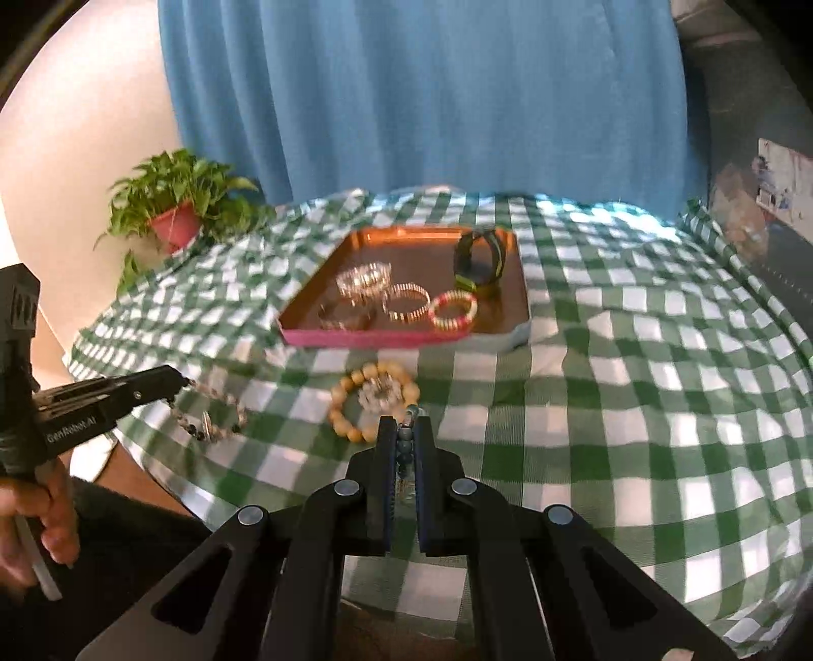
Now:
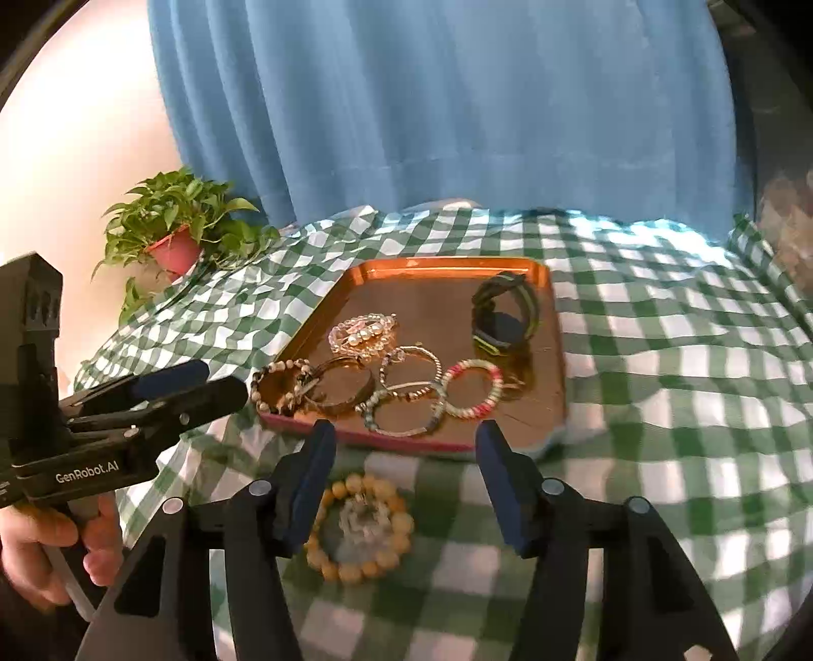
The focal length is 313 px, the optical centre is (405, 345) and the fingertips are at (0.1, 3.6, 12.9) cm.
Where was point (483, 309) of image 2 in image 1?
[462, 257]
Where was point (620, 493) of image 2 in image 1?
[574, 371]
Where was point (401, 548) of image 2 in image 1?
[412, 408]
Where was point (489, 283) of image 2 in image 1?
[467, 234]
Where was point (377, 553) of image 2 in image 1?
[392, 413]
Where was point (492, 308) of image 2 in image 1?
[469, 257]
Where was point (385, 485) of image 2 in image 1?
[395, 366]
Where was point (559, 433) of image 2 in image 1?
[524, 330]
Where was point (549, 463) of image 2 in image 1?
[517, 349]
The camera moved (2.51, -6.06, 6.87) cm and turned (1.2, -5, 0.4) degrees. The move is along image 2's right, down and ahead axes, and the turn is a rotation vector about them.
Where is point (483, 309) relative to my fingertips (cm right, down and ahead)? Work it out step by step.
In image 1: (462, 257)
Lens distortion: too large to triangulate
Depth: about 26.2 cm
Right of the camera: about 6.7 cm
Down from the camera: about -3.0 cm
From the fingertips = (right, down, depth) - fingertips = (6.7, -3.0, 26.2) - (0.1, 3.6, 12.9) = (6.6, -6.6, 13.3) cm
If I closed now, would that point be between the fingertips? no
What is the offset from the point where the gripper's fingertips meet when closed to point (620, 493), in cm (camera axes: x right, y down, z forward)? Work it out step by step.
In image 1: (574, 371)
Lens distortion: too large to triangulate
Depth: about 13.4 cm
Right of the camera: about 12.4 cm
Down from the camera: about 8.5 cm
From the fingertips = (right, down, depth) - fingertips = (12.4, 8.5, 13.4) - (0.1, 3.6, 12.9) = (12.3, 4.9, 0.5) cm
If I closed now, would that point be between the fingertips? no
